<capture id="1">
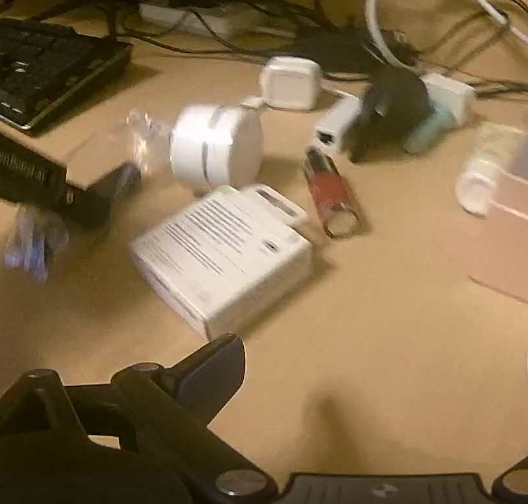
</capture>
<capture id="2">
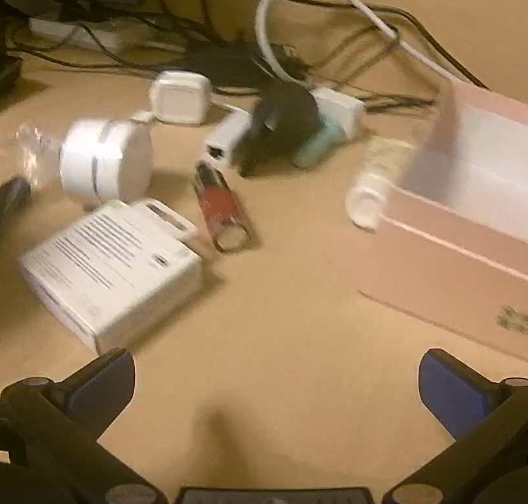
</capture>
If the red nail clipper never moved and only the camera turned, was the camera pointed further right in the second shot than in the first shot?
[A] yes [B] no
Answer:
A
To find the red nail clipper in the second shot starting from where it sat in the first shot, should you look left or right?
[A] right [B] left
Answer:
B
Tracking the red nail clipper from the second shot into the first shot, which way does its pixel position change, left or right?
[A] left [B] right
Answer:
B
